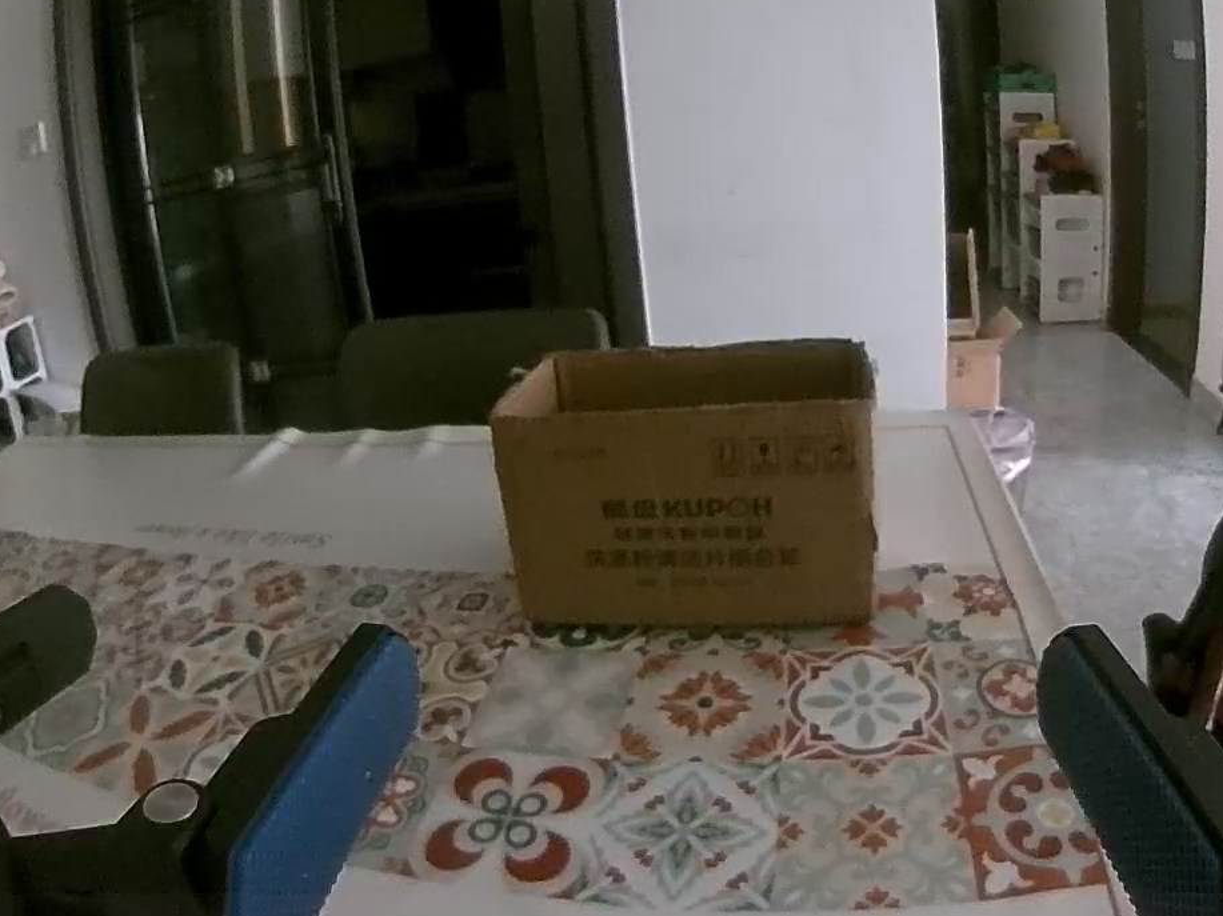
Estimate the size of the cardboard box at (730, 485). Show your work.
Physical span ≈ 22.5 cm
Edge pixels: (501, 495), (871, 480)
Apparent span = √((871 − 501)² + (495 − 480)²) = 370 px
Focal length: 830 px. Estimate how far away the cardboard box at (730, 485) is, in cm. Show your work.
Depth = focal length × physical span ÷ apparent span = 830 × 22.5 ÷ 370 = 50.5 cm
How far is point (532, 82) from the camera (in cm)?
167.7
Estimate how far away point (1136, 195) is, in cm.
317.6
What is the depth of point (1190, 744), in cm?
8.0
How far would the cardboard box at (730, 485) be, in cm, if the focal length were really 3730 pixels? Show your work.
Depth = focal length × physical span ÷ apparent span = 3730 × 22.5 ÷ 370 = 226.8 cm
